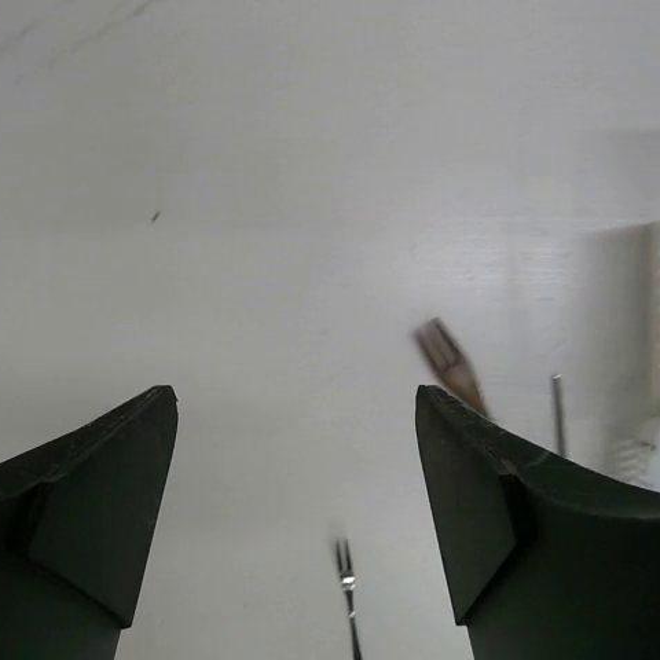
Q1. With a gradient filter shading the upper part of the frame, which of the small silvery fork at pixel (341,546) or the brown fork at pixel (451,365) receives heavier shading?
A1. the brown fork

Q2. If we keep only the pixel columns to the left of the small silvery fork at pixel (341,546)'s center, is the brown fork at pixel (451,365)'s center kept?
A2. no

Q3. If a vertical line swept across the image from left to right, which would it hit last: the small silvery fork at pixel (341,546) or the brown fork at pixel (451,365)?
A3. the brown fork

